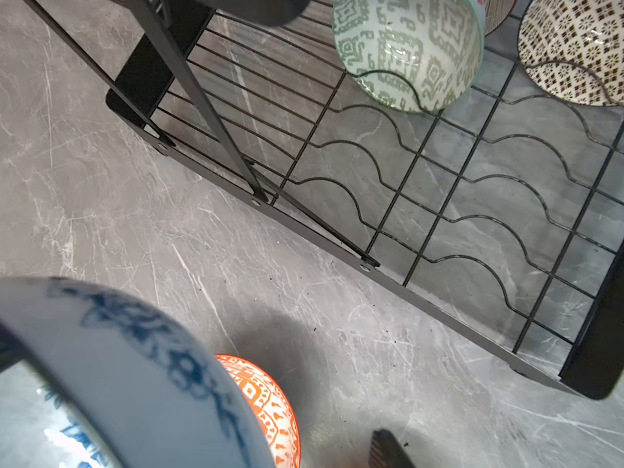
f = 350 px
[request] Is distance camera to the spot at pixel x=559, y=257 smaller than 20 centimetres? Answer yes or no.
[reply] No.
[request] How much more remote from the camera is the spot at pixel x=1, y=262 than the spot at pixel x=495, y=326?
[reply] 5.6 centimetres.
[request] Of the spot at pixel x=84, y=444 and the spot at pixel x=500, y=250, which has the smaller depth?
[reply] The spot at pixel x=84, y=444.
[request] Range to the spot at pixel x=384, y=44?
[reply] 31.4 centimetres.
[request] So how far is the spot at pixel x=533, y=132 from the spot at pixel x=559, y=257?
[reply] 10.2 centimetres.
